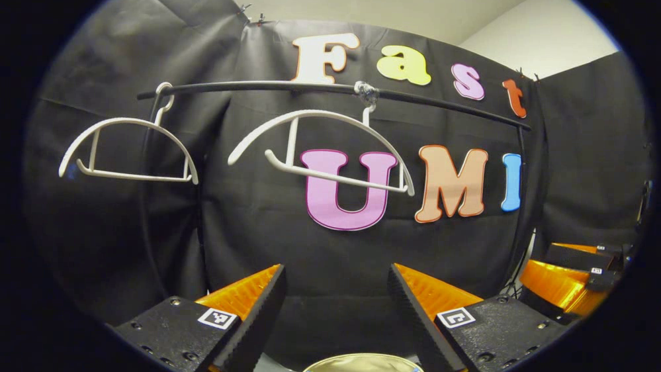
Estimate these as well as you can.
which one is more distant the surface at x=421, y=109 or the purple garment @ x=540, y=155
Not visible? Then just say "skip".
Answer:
skip
